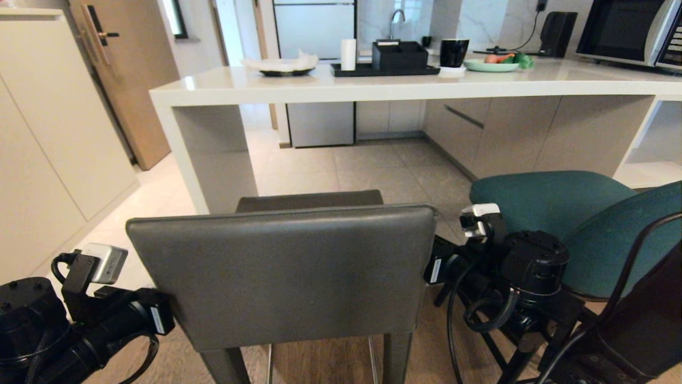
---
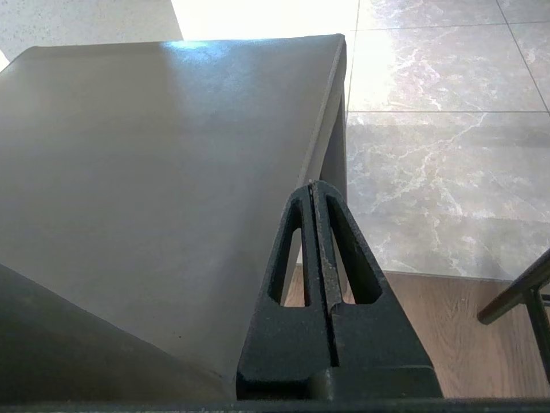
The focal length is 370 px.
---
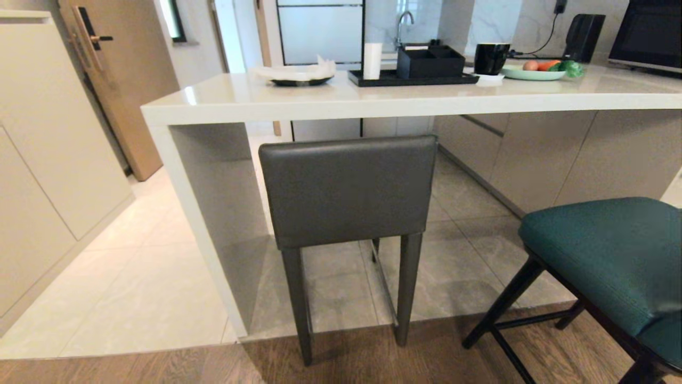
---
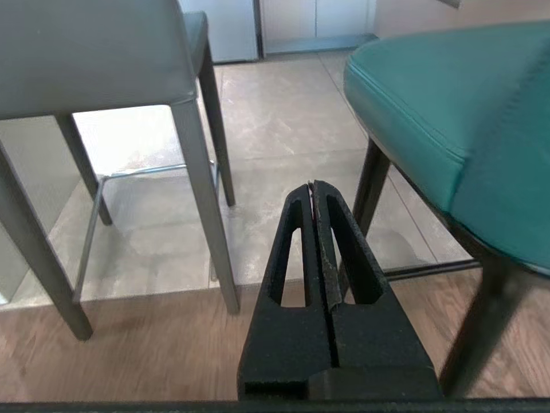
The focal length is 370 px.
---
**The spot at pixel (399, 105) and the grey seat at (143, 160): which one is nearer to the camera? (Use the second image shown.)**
The grey seat at (143, 160)

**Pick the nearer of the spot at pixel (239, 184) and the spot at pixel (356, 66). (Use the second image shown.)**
The spot at pixel (239, 184)

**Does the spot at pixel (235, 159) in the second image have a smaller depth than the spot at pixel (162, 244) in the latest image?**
Yes

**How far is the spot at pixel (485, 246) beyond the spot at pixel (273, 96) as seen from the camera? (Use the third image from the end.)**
Roughly 56.0 centimeters

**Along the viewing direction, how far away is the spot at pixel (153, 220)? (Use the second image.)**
Roughly 22.5 centimeters

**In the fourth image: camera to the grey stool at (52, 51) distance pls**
Roughly 50.2 centimeters

